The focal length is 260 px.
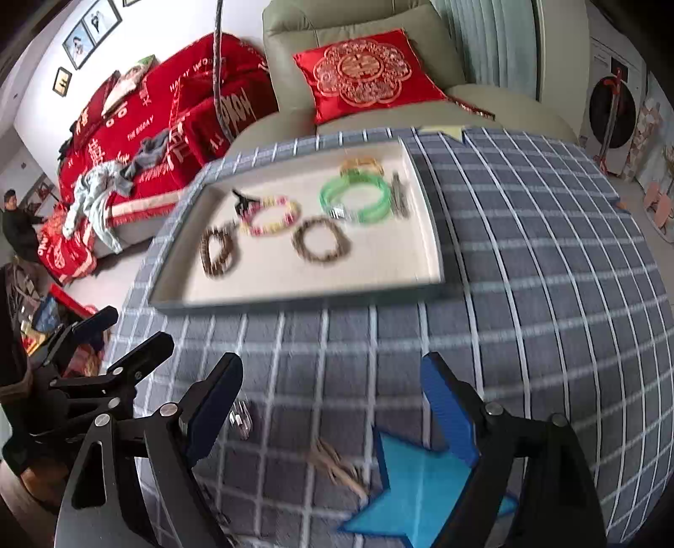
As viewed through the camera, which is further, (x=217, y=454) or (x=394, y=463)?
(x=217, y=454)

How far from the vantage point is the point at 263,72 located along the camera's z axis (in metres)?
0.967

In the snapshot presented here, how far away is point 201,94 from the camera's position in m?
0.742

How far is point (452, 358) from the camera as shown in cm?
16.7

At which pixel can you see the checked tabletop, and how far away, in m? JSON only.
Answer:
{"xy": [527, 253], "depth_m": 0.189}

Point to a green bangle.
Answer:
(354, 198)

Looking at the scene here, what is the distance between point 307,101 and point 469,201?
85.5cm

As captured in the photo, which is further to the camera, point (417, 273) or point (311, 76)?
point (311, 76)

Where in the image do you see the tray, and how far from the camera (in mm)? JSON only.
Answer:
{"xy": [426, 236], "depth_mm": 216}

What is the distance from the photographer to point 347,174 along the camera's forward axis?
0.281 metres

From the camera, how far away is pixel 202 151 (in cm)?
70.8

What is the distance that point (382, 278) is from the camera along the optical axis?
0.705 ft

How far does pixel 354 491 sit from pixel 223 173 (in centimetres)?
49.0

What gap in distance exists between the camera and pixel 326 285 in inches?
8.84

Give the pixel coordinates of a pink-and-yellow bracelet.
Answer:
(274,217)

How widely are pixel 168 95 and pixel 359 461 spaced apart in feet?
5.803

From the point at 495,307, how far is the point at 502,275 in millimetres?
33

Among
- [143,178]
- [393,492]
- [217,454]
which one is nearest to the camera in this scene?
[393,492]

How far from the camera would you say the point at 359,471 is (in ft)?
0.469

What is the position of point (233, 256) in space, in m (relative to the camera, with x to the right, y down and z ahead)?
(-0.108, -0.036, 0.275)

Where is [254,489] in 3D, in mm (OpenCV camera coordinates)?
(-58, 154, 148)
